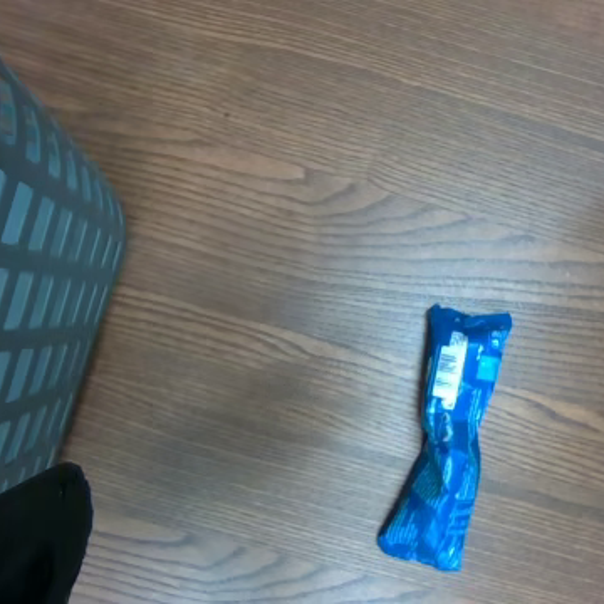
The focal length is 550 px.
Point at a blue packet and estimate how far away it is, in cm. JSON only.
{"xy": [425, 529], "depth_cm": 38.2}
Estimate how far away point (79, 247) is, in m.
0.296
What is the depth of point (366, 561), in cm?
40.6
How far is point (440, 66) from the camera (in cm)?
42.9
